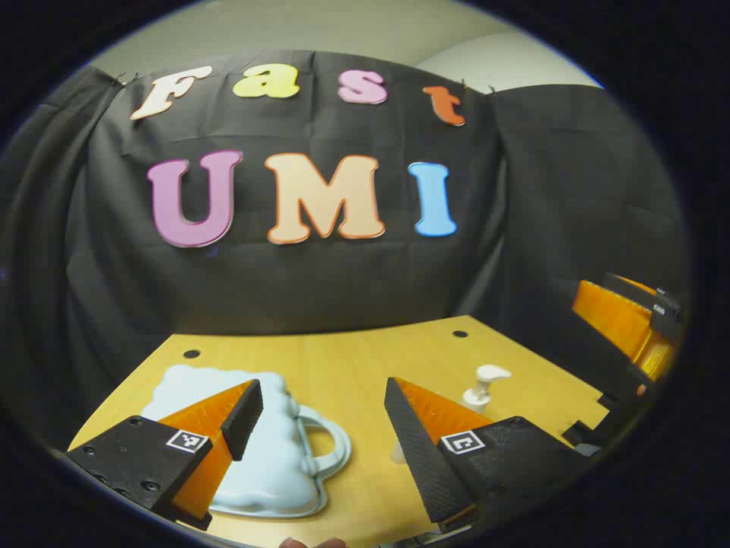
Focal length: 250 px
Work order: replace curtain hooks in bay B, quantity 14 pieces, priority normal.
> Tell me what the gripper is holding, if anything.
The gripper doesn't appear to be holding anything; its jaws are open.
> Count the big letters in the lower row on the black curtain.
There are three letters in the lower row.
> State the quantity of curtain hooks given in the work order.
The work order gives a quantity of 14 pieces.
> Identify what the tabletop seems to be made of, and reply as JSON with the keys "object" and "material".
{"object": "tabletop", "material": "wood or wood-effect laminate"}
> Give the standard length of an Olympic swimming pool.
50 metres
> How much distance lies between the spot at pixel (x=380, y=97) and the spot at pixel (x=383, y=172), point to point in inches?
A string stretched from the spot at pixel (x=380, y=97) to the spot at pixel (x=383, y=172) would measure 11.1 inches.
